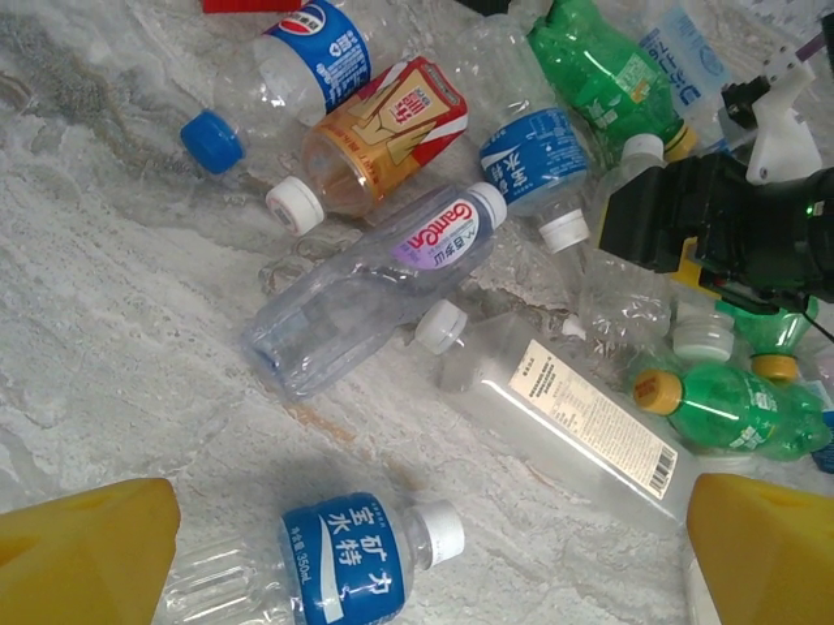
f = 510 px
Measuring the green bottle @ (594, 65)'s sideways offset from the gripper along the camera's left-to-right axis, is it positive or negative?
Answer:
positive
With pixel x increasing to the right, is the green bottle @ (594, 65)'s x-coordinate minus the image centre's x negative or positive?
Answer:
positive
